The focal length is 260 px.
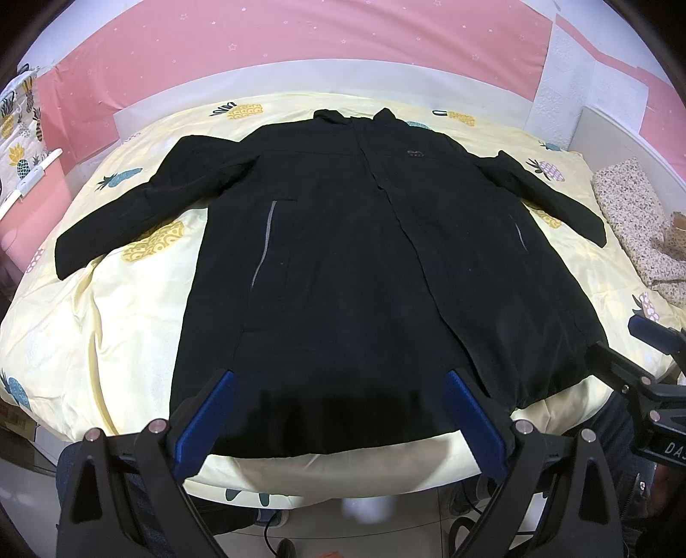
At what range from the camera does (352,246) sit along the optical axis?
26.8cm

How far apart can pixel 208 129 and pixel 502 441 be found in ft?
2.767

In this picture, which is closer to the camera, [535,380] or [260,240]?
[535,380]

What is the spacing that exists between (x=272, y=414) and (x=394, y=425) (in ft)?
0.282

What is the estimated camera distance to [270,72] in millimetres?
624

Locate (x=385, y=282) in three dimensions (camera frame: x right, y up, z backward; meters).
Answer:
(0.042, 0.011, -0.239)

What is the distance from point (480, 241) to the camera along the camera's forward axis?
11.21 inches

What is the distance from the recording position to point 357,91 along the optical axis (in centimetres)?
70.7

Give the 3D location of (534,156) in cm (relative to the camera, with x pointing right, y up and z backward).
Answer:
(68.9, 49.3, -64.8)

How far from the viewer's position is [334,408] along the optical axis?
17.1cm

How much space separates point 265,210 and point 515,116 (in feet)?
3.659

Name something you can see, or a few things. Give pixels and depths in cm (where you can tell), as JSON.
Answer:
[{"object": "long black coat", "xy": [365, 266], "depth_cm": 25.1}, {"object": "pink wall", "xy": [299, 38]}, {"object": "bed", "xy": [107, 326]}]

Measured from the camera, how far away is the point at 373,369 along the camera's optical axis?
0.187 metres

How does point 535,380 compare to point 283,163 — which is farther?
point 283,163

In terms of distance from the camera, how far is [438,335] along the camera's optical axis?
0.205 m

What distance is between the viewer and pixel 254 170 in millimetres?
377

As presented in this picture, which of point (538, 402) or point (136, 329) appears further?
point (136, 329)

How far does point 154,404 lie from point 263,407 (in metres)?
0.121
